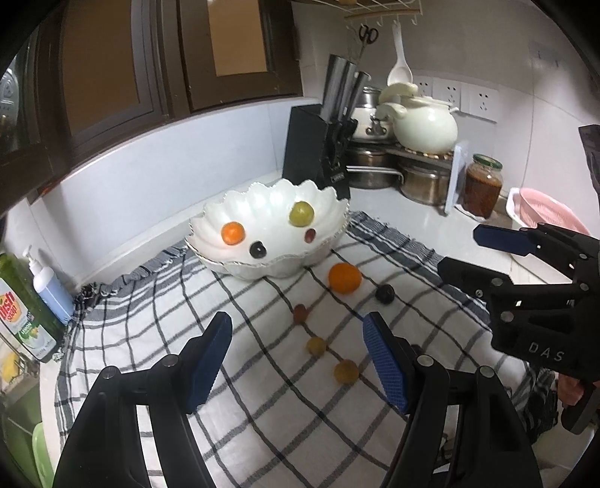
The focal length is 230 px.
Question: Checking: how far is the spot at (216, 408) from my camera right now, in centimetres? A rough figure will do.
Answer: Roughly 20 cm

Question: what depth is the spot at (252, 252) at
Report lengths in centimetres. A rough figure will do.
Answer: Roughly 37 cm

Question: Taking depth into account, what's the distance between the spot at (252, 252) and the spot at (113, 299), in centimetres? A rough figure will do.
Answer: Roughly 29 cm

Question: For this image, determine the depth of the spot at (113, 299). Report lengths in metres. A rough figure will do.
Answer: Roughly 0.33 m

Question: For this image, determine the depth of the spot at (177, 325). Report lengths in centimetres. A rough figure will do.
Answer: Roughly 29 cm

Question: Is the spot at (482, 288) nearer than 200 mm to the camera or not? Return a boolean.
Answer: True

